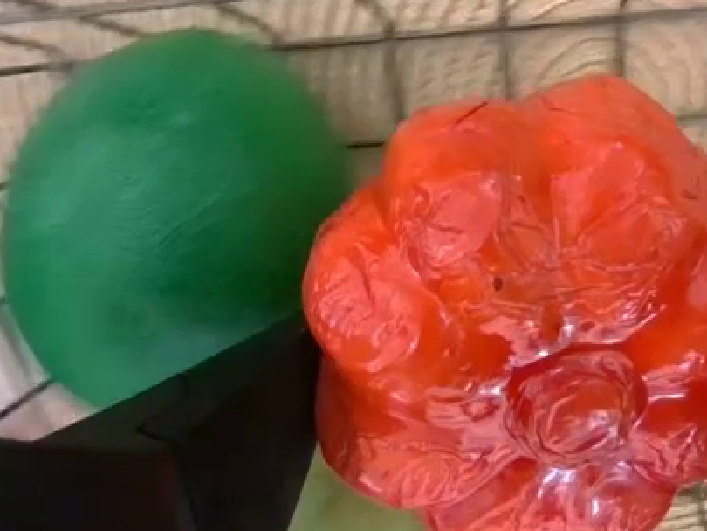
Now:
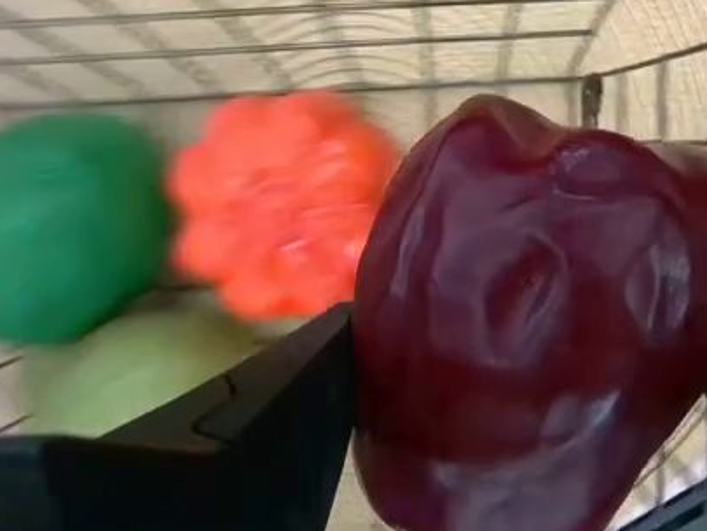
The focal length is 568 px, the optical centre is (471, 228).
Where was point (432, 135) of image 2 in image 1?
moved
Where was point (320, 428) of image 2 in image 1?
on the gripper
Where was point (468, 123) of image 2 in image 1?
moved
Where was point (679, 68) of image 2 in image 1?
out of view
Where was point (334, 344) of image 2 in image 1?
on the gripper
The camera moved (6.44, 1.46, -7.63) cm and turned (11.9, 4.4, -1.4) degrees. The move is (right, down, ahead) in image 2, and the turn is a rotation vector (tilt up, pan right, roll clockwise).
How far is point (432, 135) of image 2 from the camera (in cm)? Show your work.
Same point in image 1: it moved, so can't triangulate
Estimated depth ≈ 9.3 cm
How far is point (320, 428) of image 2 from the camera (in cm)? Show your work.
Same point in image 1: it moves with the camera, so can't triangulate
Estimated depth ≈ 8.4 cm
